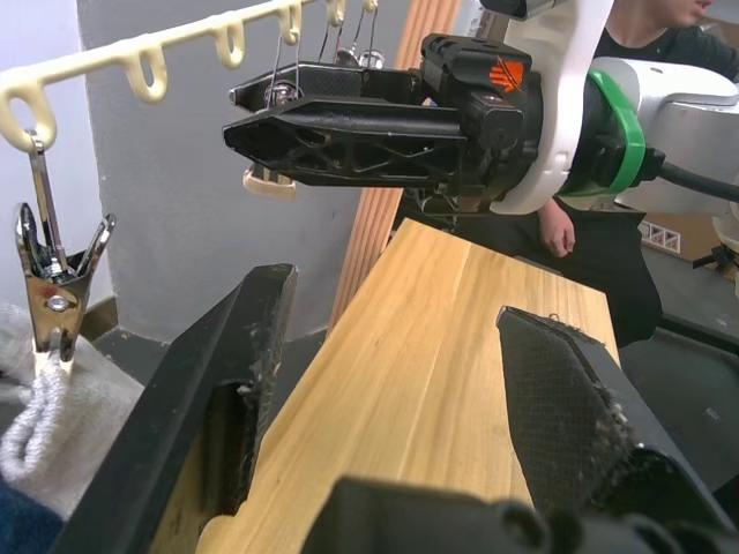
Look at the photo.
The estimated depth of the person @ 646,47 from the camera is 95 cm.
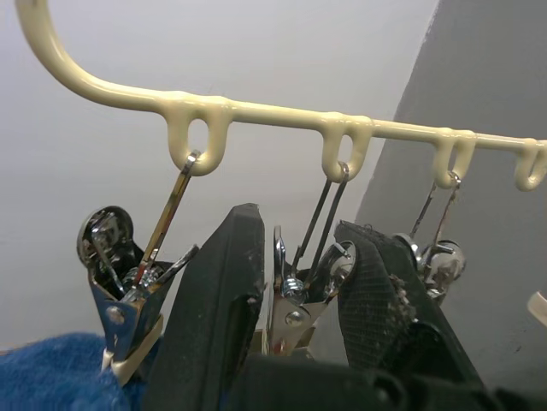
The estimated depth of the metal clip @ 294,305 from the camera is 10 cm.
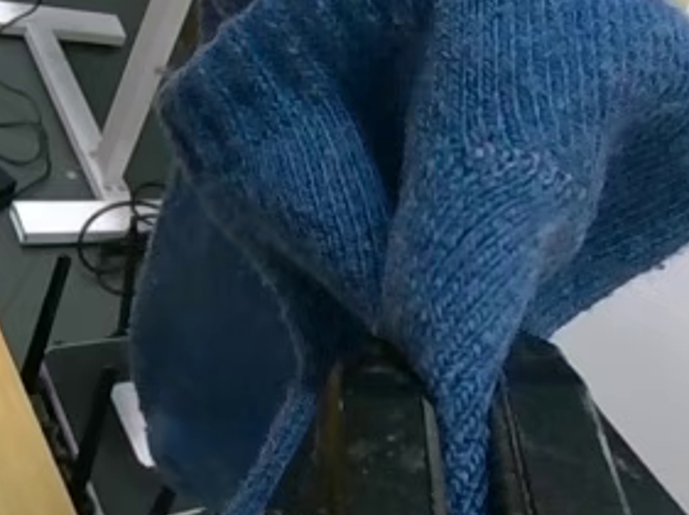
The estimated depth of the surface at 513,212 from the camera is 8 cm.
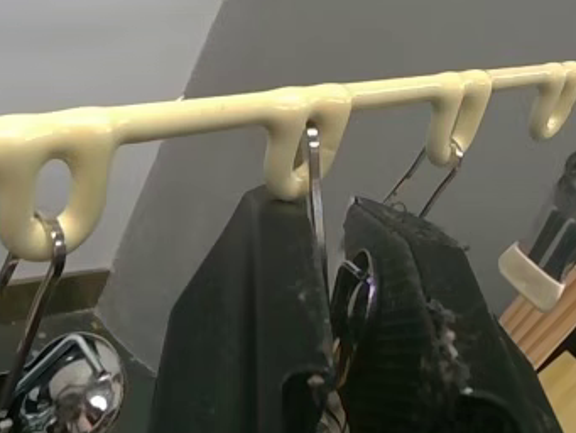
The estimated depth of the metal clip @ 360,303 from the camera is 8 cm.
